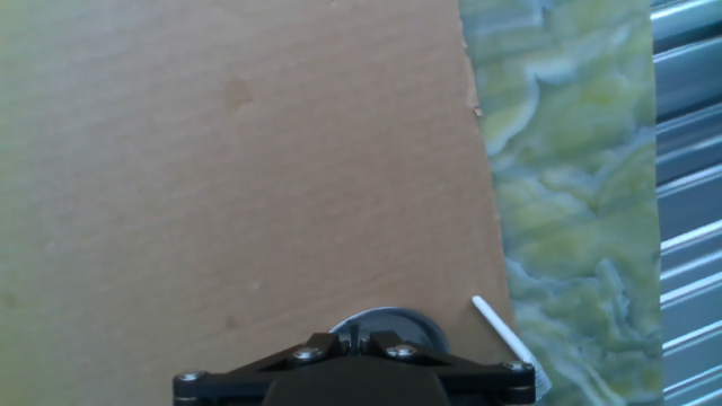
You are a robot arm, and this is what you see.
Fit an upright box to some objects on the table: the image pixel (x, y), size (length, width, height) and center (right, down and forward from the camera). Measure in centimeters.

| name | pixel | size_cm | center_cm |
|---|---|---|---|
| white stick | [519, 349] | [0.6, 0.4, 5.6] | [6.7, 5.9, 25.3] |

